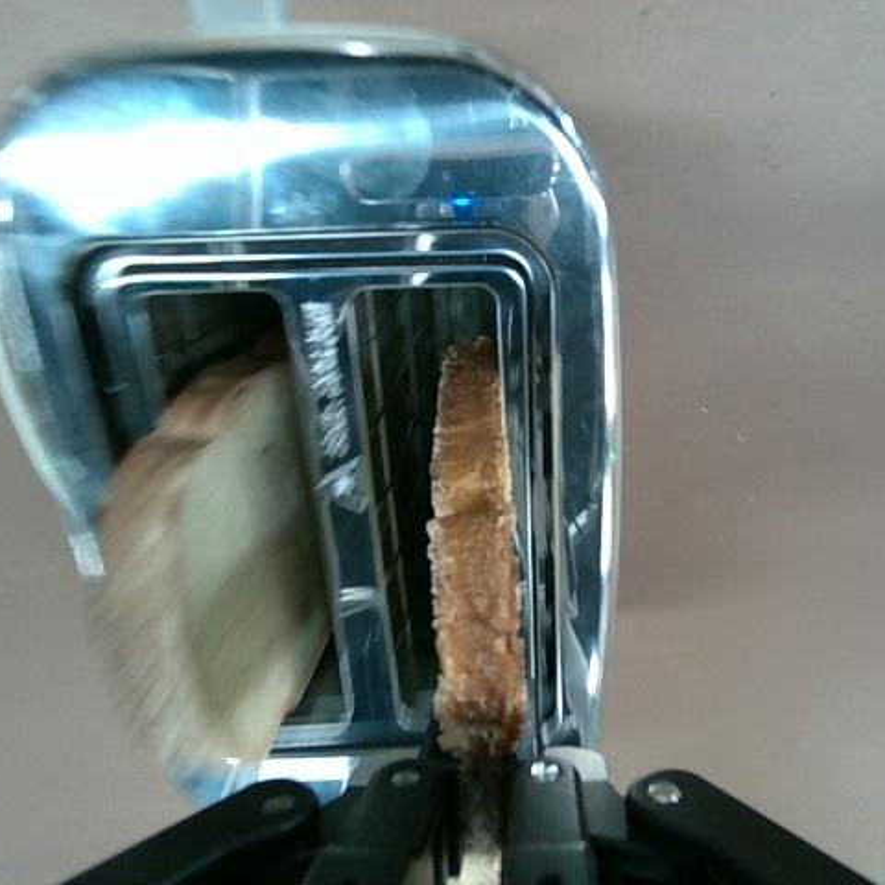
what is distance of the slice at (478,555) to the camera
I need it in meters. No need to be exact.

Close to 0.13m.

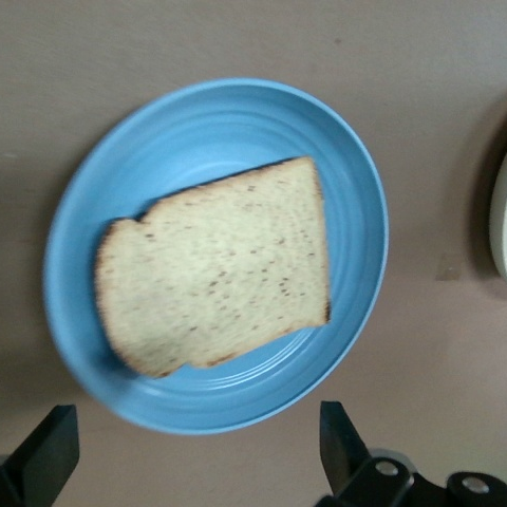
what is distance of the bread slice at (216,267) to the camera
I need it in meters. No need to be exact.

Close to 0.23m.

